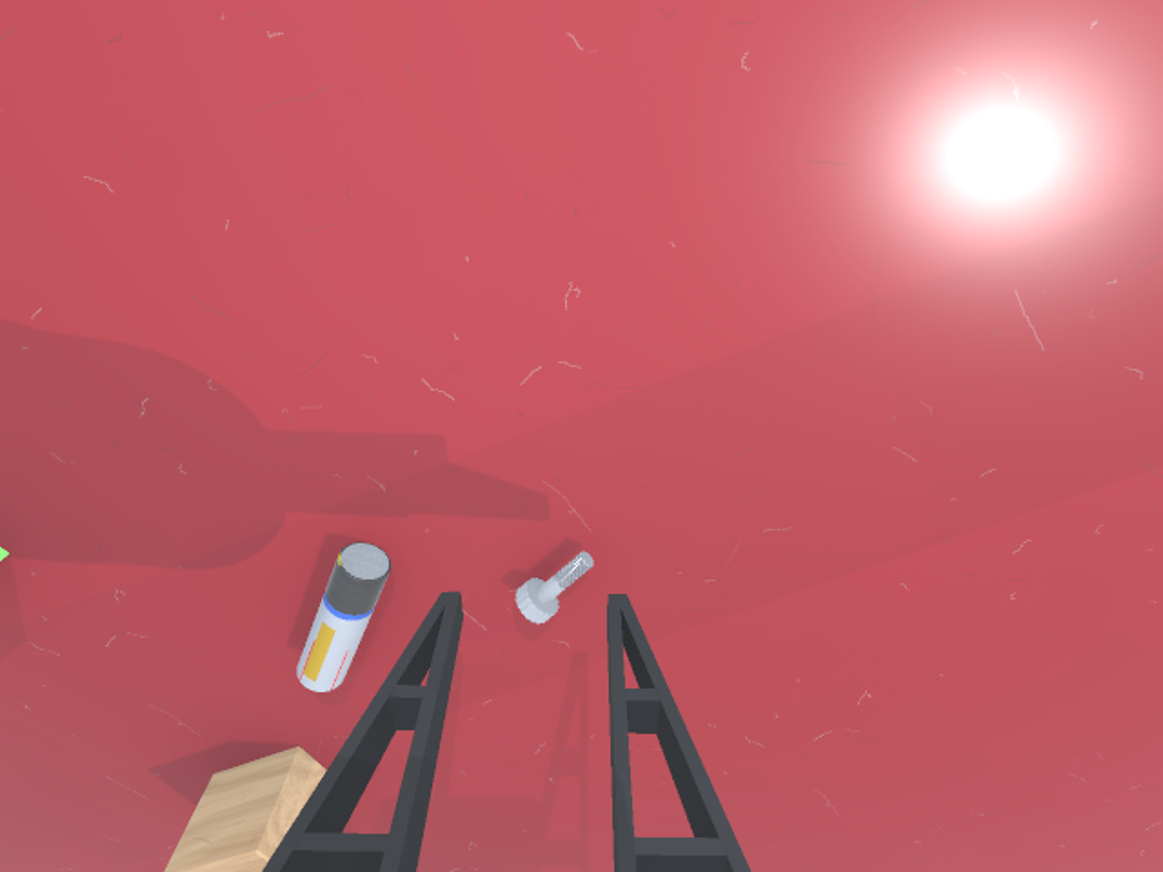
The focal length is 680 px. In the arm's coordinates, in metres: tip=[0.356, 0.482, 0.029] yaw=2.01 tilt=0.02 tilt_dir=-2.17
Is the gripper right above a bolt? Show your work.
Bolt: at (544, 593)
Spot straight below the gripper: (543, 517)
Gap right in the image ≈ 0.000 m
Gap up in the image ≈ -0.020 m
Image right, in the arm's axes = (cos(yaw), sin(yaw)) = (cos(2.01), sin(2.01)) = (-0.425, 0.905)
Image up, in the arm's axes = (-sin(yaw), cos(yaw)) = (-0.905, -0.425)
Move = gap right × image right + gap up × image up = 0.000 × (-0.425, 0.905) + (-0.020) × (-0.905, -0.425) = (0.018, 0.009) m
Target = tip + move = (0.356, 0.482) + (0.018, 0.009) = (0.374, 0.491) m
Length of the move = √(0.018² + 0.009²) = 0.02012 m
Lined up (within 0.02 m)? 0.02012 ≥ 0.02, so no
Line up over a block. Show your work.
Block: at (246, 814)
Spot straight below the gripper: (543, 517)
Gap right in the image ≈ -0.098 m
Gap up in the image ≈ -0.109 m
Image right, in the arm's axes = (cos(yaw), sin(yaw)) = (cos(2.01), sin(2.01)) = (-0.425, 0.905)
Image up, in the arm's axes = (-sin(yaw), cos(yaw)) = (-0.905, -0.425)
Move = gap right × image right + gap up × image up = -0.098 × (-0.425, 0.905) + (-0.109) × (-0.905, -0.425) = (0.140, -0.042) m
Target = tip + move = (0.356, 0.482) + (0.140, -0.042) = (0.496, 0.440) m
Length of the move = √(0.140² + (-0.042)²) = 0.146 m
Lined up to begin with (within 0.02 m)? 0.146 ≥ 0.02, so no
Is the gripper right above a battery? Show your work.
Battery: at (342, 616)
Spot straight below the gripper: (543, 517)
Gap right in the image ≈ -0.054 m
Gap up in the image ≈ -0.025 m
Image right, in the arm's axes = (cos(yaw), sin(yaw)) = (cos(2.01), sin(2.01)) = (-0.425, 0.905)
Image up, in the arm's axes = (-sin(yaw), cos(yaw)) = (-0.905, -0.425)
Move = gap right × image right + gap up × image up = -0.054 × (-0.425, 0.905) + (-0.025) × (-0.905, -0.425) = (0.046, -0.038) m
Target = tip + move = (0.356, 0.482) + (0.046, -0.038) = (0.402, 0.444) m
Length of the move = √(0.046² + (-0.038)²) = 0.060 m
Lined up (within 0.02 m)? 0.060 ≥ 0.02, so no
